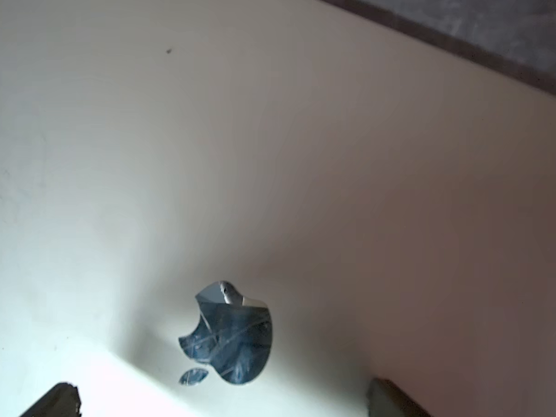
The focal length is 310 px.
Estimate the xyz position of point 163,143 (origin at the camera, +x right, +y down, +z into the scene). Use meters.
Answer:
(-0.043, -0.022, 0.109)

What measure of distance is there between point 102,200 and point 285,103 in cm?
7.5

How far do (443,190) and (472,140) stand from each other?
0.016 meters

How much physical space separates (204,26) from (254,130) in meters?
0.038

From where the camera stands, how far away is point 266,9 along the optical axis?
109 mm

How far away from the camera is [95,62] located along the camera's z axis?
11.0 cm

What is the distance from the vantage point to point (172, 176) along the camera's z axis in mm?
110

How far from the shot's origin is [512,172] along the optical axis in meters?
0.115

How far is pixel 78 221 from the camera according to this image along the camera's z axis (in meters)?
0.108

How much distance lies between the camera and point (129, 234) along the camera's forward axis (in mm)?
109

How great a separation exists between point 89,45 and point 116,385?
0.126m

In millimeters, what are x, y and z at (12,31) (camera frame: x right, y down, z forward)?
(-113, -71, 115)

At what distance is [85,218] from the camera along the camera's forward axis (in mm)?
108

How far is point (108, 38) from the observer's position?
0.357 ft
